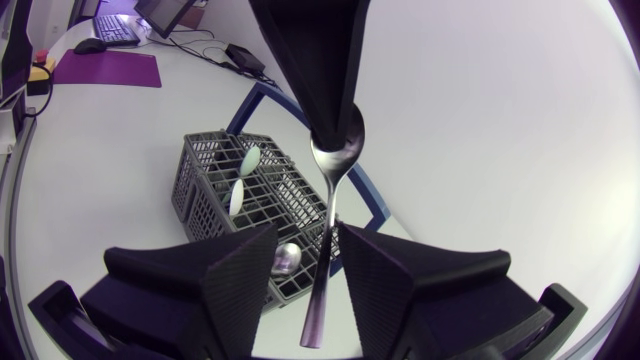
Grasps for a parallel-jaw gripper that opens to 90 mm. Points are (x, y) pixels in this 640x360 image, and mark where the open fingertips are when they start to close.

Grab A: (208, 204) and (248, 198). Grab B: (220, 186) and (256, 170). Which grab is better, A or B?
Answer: A

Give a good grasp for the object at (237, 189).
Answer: [[215, 208], [246, 202]]

